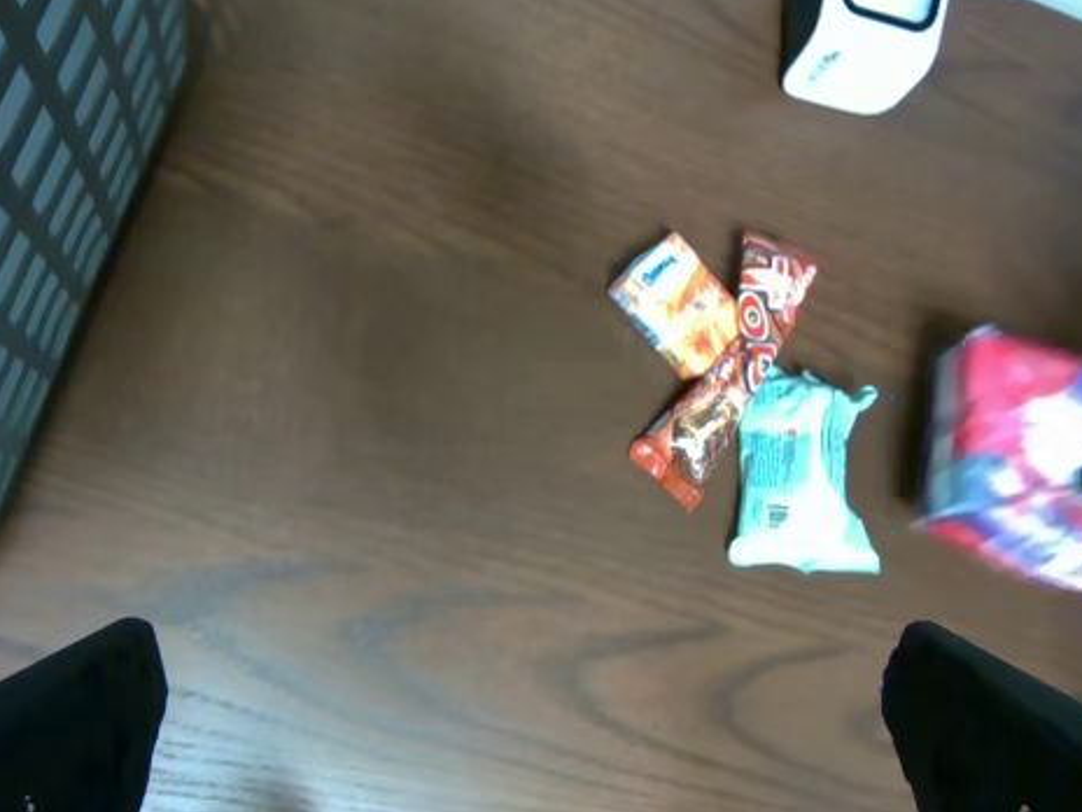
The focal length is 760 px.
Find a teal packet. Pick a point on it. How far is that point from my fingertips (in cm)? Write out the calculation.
Where the fingertips would meet: at (514, 663), depth ≈ 9.5 cm
Teal packet: at (801, 530), depth ≈ 43.2 cm
Ahead = object depth − fingertip depth = 43.2 − 9.5 = 33.7 cm
Right of the fingertips ≈ 16.0 cm
Down from the fingertips ≈ 4.4 cm
Total distance = √(ahead² + right² + down²) = √(33.7² + 16.0² + 4.4²) = 37.6 cm
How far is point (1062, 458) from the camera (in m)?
0.431
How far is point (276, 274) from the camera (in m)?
0.419
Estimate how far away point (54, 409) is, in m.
0.380
